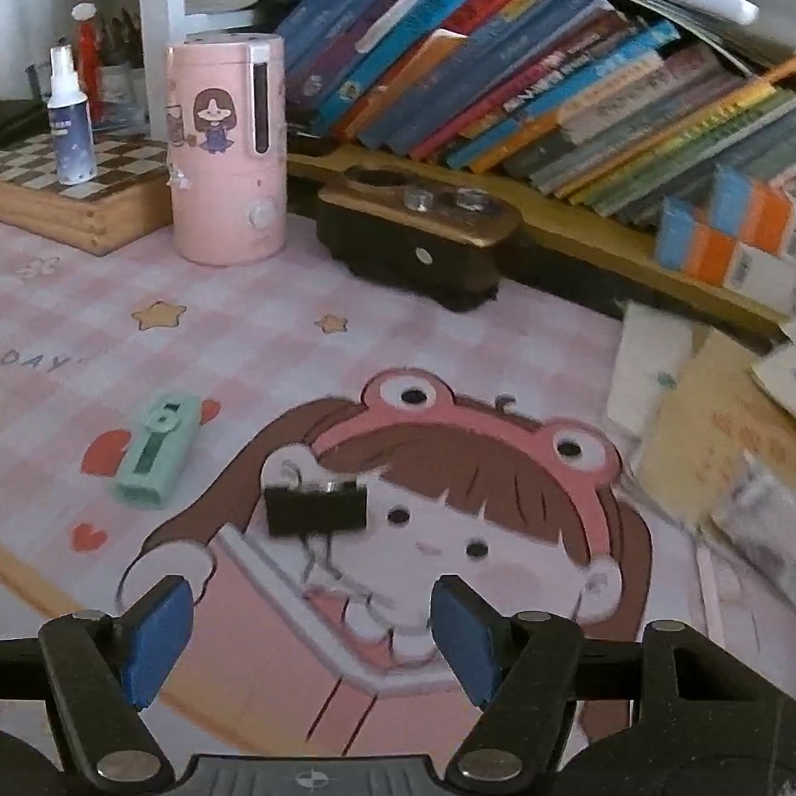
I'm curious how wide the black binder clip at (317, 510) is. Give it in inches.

I'd estimate 0.8 inches.

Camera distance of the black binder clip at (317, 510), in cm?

The black binder clip at (317, 510) sits about 24.7 centimetres away.

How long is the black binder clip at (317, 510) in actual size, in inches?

About 1.6 inches, I think.

